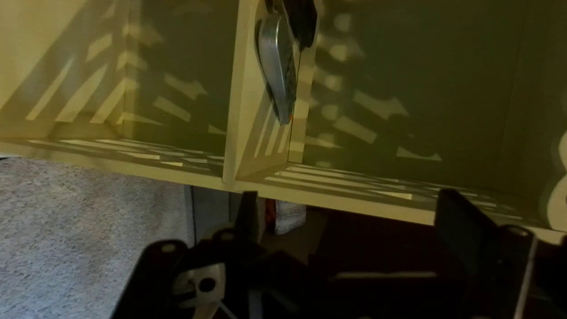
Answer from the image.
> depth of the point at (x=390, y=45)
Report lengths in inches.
18.8
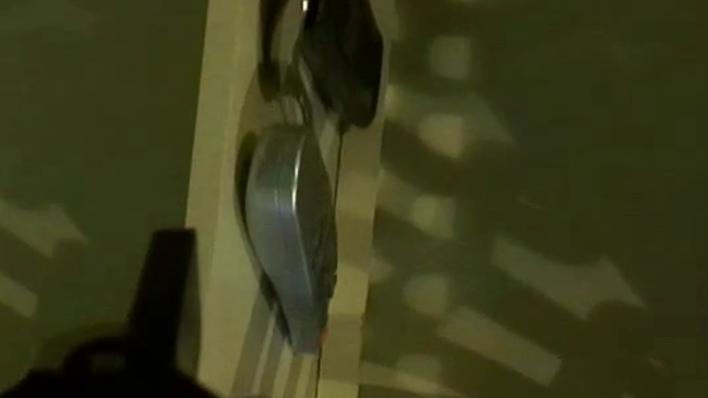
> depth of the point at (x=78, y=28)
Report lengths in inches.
22.8
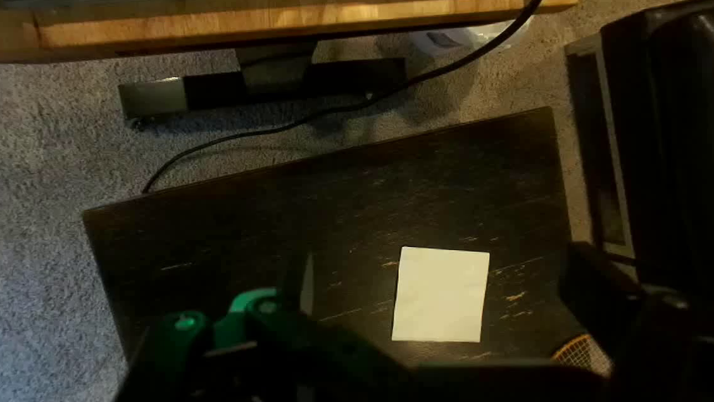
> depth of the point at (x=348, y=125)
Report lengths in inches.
49.2
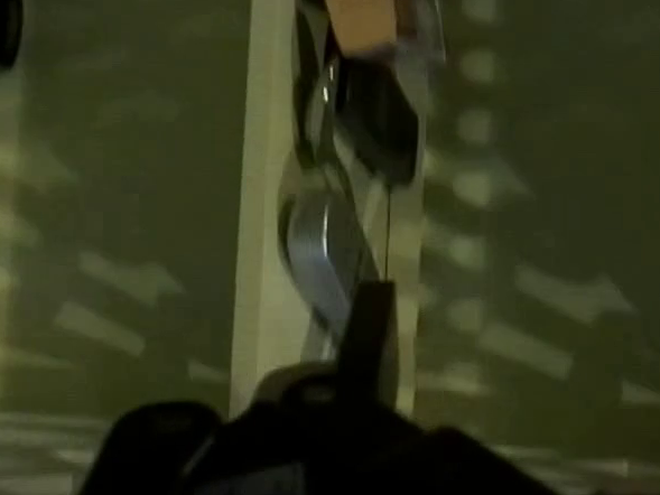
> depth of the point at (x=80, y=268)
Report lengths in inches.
25.4
